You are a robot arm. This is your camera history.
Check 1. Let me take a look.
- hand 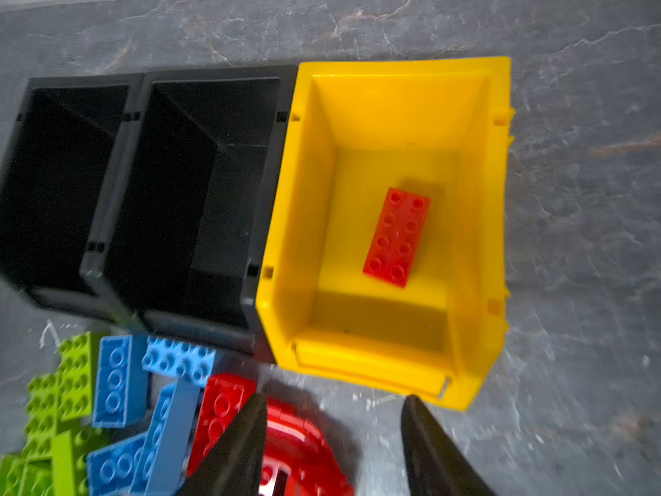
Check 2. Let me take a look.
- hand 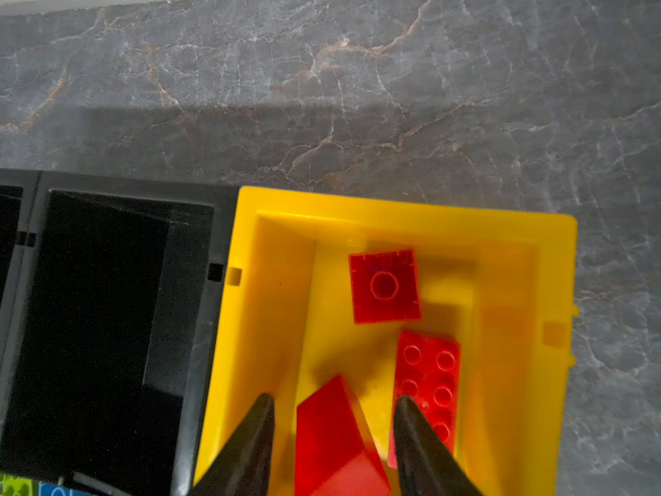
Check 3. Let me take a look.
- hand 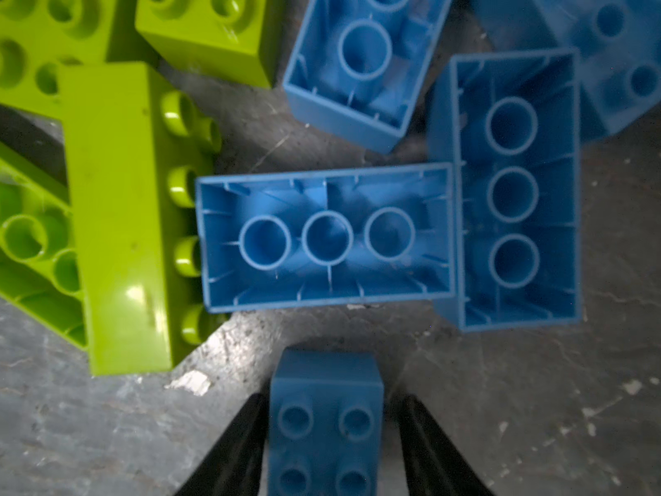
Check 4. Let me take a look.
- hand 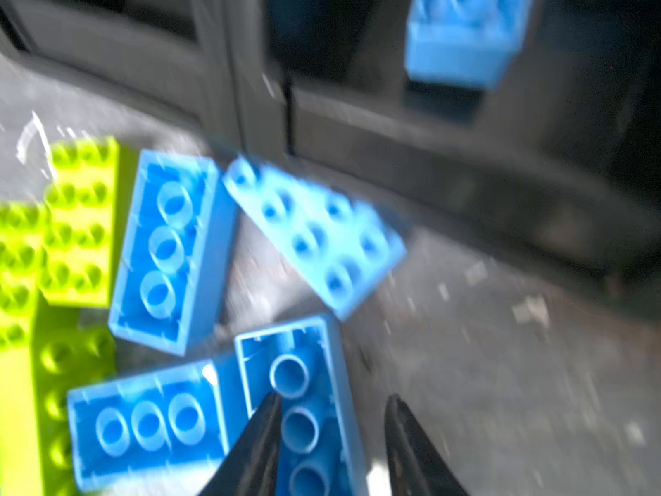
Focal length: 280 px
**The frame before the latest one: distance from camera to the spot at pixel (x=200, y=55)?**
It's about 0.076 m away.

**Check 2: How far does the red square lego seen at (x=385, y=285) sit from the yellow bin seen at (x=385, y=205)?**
That's roughly 0.045 m.

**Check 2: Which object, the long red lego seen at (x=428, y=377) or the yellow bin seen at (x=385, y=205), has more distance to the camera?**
The long red lego is further away.

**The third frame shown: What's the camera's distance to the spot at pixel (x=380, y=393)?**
I'd estimate 0.075 m.

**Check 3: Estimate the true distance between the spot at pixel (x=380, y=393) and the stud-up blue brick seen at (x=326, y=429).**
Roughly 0.017 m.

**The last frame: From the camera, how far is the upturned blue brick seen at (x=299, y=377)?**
It's roughly 0.092 m from the lens.

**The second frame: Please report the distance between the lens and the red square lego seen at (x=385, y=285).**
Around 0.131 m.

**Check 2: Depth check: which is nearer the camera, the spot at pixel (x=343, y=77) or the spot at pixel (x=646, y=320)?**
It looks like the spot at pixel (x=646, y=320) is nearer.

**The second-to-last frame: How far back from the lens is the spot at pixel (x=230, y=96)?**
Somewhere near 0.089 m.

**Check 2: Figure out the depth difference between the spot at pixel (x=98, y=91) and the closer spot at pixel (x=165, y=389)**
0.052 m behind.

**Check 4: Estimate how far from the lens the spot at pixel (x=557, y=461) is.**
Looks like 0.093 m.

